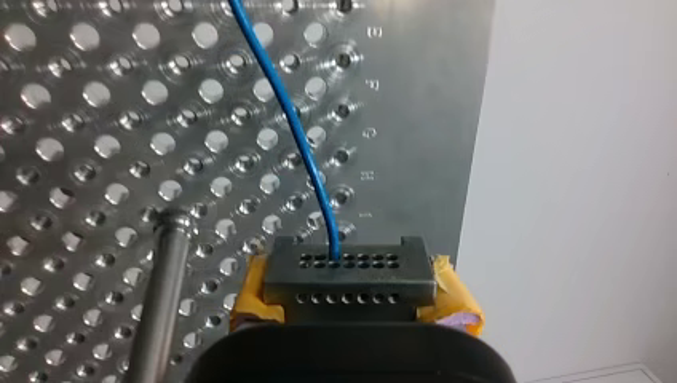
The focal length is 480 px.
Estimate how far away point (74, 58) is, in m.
0.168
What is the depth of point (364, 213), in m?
0.220
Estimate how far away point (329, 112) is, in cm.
19.5
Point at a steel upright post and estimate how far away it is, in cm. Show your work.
Location: (163, 288)
Edge pixels: (146, 295), (177, 302)
Apparent size = sqrt((177 - 146)^2 + (302 - 295)^2) = 32 px
Real size: about 1.0 cm
Depth = focal length * real size / apparent size = 480 * 1.0 / 32 = 15.0 cm
